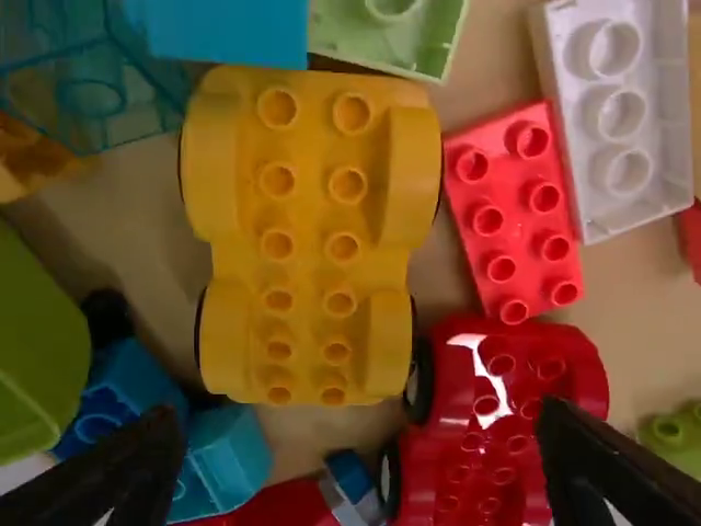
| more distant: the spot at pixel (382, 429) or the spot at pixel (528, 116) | the spot at pixel (382, 429) |
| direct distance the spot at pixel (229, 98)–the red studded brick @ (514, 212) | 3.2 in |
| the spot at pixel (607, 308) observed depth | 5.9 in |
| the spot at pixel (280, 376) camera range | 4.8 in |
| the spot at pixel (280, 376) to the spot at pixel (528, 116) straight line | 3.9 in |
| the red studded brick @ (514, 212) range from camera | 4.8 in |
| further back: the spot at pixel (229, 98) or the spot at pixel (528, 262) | the spot at pixel (528, 262) |
